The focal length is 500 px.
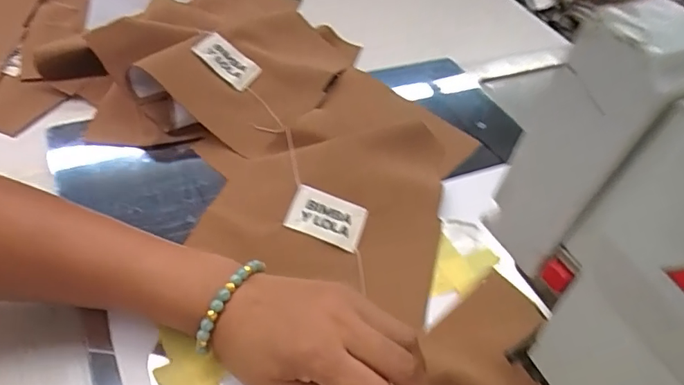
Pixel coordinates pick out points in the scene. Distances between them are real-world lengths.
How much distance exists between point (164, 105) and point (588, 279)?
367mm

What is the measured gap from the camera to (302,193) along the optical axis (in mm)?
407

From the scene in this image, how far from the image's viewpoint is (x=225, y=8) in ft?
2.03

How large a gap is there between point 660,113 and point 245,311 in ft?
0.76

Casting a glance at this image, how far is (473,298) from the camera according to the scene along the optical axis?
1.252 feet

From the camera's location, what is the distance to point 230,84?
1.588ft

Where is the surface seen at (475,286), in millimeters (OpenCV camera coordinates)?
(105, 74, 391)

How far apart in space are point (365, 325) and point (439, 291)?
0.411 feet

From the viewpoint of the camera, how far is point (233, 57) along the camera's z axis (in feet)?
1.61

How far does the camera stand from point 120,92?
44.5 cm

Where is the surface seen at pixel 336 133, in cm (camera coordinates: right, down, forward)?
(-0.5, -5.4, 45.7)

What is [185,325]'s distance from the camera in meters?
0.31

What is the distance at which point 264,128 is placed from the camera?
473 millimetres

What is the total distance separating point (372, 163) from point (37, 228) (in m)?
0.25

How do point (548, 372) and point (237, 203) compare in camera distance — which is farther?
point (237, 203)

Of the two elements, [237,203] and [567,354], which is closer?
[567,354]

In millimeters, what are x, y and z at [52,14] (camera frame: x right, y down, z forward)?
(-337, -207, 580)

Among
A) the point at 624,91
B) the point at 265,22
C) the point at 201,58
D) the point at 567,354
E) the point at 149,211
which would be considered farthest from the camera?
the point at 265,22

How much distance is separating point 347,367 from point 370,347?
0.056ft

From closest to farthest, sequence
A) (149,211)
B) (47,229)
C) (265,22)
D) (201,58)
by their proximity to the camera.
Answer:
(47,229) < (149,211) < (201,58) < (265,22)

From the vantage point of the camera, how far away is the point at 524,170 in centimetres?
24.7

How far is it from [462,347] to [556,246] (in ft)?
0.47
